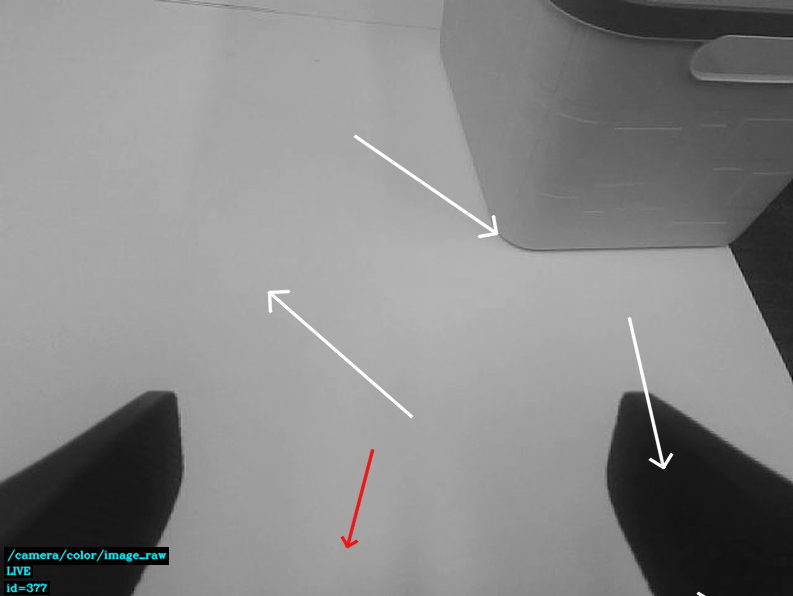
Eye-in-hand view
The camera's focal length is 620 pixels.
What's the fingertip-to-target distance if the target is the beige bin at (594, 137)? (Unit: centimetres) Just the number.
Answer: 31.4
